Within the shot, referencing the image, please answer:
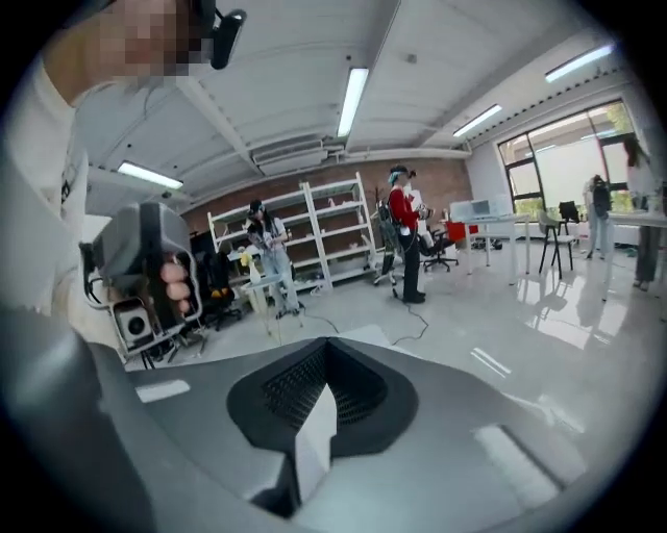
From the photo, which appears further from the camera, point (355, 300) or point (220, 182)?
point (220, 182)

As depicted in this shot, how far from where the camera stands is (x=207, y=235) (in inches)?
112.99

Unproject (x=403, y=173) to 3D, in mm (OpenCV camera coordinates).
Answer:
(790, -958, 1477)

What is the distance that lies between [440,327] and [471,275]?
133.6 cm

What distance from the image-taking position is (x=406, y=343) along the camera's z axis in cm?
115.0

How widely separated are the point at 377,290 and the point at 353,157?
9.201 feet

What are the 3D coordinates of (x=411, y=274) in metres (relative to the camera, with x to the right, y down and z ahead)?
(0.923, 0.139, 1.684)

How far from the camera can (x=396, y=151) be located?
2.948m

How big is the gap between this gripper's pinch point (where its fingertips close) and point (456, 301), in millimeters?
1962

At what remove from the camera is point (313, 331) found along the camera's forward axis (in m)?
1.689

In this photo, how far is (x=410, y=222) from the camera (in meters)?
1.511

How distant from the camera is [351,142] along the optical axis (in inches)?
109.90

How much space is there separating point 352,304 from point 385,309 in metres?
0.493

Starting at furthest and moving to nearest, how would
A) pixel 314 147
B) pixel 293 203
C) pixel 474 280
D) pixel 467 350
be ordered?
1. pixel 293 203
2. pixel 314 147
3. pixel 474 280
4. pixel 467 350

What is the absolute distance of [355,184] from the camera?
9.990 ft

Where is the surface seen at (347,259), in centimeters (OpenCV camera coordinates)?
(37.3, -5.4, 341.1)

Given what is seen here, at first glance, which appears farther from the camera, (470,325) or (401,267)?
(401,267)

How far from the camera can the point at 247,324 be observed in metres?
2.199

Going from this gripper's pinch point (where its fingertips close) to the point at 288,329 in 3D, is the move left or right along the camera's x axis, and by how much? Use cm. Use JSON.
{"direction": "left", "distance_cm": 51.9}

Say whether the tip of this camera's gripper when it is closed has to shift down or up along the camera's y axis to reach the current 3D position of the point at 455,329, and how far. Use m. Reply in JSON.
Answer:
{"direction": "down", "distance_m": 0.516}

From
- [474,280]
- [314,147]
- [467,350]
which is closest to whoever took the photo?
[467,350]

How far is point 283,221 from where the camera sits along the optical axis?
2831mm

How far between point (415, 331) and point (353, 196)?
9.822 ft

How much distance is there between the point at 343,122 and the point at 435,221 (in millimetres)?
3321

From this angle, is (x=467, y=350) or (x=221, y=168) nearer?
(x=467, y=350)

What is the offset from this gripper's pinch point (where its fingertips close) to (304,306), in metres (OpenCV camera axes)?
(-0.399, 0.653, 2.327)

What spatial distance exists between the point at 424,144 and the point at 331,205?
2.808 metres
